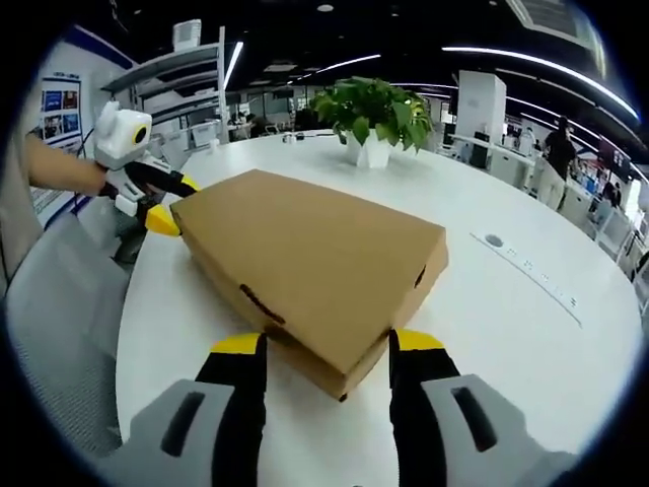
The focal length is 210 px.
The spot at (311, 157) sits 75.4 centimetres from the camera.
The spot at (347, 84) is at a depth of 46.8 centimetres.
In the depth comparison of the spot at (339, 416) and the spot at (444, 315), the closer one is the spot at (339, 416).
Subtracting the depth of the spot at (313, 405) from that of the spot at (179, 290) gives 9.8 centimetres.
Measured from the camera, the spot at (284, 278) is 12.6 centimetres away.
